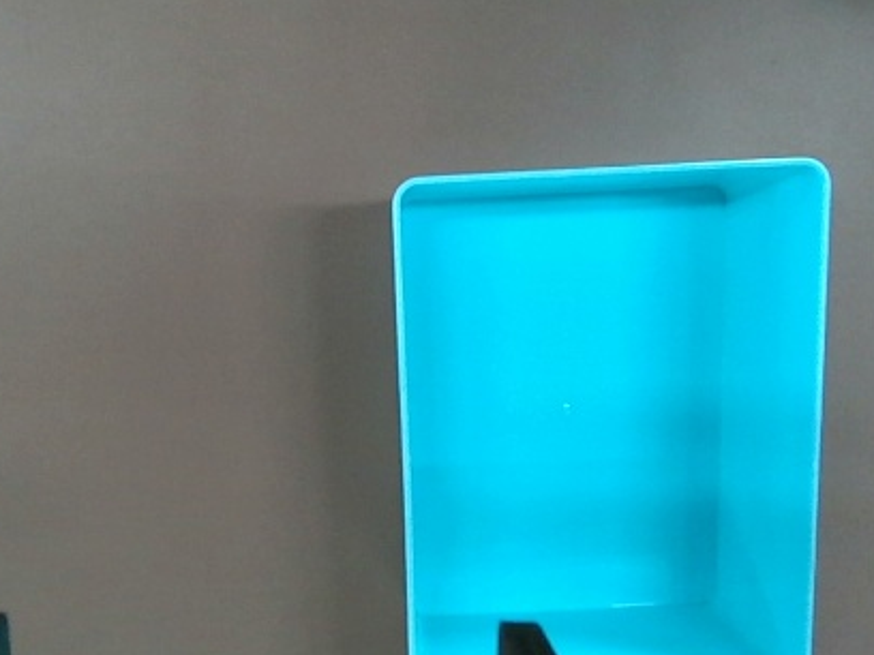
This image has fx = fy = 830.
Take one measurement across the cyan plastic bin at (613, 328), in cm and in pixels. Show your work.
Actual size ≈ 25.5 cm
Edge pixels: (404, 441), (819, 427)
Size in pixels = sqrt((819 - 404)^2 + (441 - 427)^2) = 415 px
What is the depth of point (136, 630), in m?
0.610
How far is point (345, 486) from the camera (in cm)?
59.1
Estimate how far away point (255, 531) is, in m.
0.597
